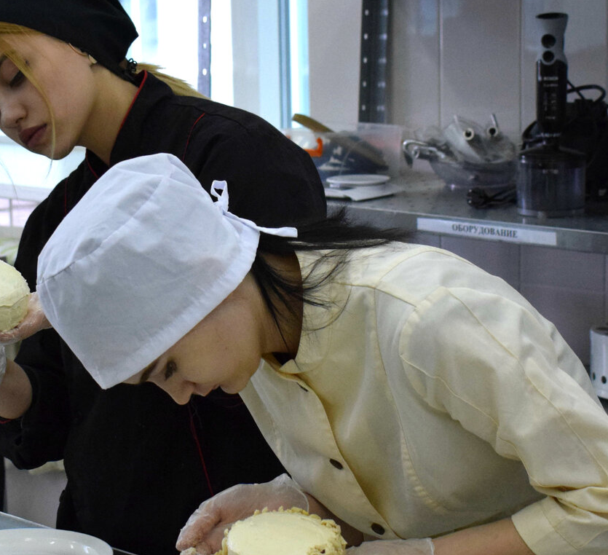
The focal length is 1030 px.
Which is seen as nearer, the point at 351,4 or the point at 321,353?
the point at 321,353

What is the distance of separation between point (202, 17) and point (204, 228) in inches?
62.7

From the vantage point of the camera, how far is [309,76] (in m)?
2.89

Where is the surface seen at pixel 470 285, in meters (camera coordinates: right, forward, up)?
(0.18, 1.10, -0.01)

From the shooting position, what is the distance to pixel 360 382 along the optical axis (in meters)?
1.21

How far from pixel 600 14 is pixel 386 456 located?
152cm

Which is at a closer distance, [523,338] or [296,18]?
[523,338]

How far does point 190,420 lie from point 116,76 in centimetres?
56

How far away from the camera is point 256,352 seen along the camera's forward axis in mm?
1170

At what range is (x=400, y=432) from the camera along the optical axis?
1189 millimetres

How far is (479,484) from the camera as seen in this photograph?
1.18 metres

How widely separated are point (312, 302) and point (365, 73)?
1706 mm

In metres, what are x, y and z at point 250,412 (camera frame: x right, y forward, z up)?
(-0.08, 1.46, -0.19)

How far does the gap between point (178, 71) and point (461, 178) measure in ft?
5.35

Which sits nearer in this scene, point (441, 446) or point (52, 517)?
point (441, 446)

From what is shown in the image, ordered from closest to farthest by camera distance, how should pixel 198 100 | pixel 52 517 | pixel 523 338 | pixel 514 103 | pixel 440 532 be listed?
pixel 523 338, pixel 440 532, pixel 198 100, pixel 514 103, pixel 52 517

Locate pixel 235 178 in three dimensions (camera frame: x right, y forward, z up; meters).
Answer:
(-0.10, 1.52, 0.14)

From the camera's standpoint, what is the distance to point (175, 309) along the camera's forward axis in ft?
3.54

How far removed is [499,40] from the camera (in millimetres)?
2547

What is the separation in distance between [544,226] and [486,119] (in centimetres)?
62

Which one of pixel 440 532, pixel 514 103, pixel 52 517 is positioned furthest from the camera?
pixel 52 517

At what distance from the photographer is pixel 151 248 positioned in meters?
1.08

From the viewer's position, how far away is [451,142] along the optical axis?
241 centimetres
